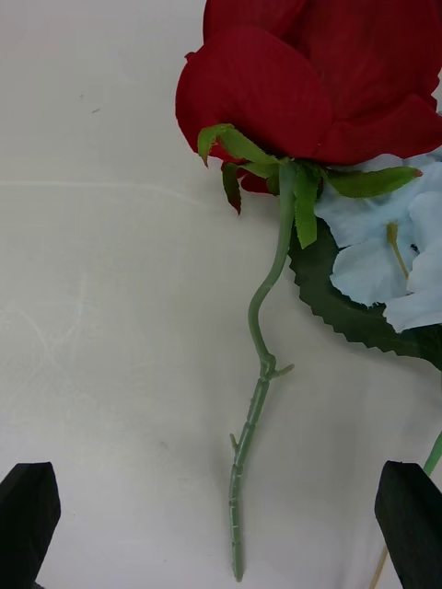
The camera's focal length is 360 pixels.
The spot at pixel column 45, row 70 — depth?
The spot at pixel column 45, row 70 is at a depth of 16.6 cm.
The green stem at column 253, row 406 — depth?
The green stem at column 253, row 406 is at a depth of 19.9 cm.
The spot at pixel column 160, row 299 — depth?
The spot at pixel column 160, row 299 is at a depth of 18.9 cm.
The spot at pixel column 189, row 273 — depth?
The spot at pixel column 189, row 273 is at a depth of 18.4 cm.
The spot at pixel column 101, row 575 — depth?
The spot at pixel column 101, row 575 is at a depth of 24.5 cm.
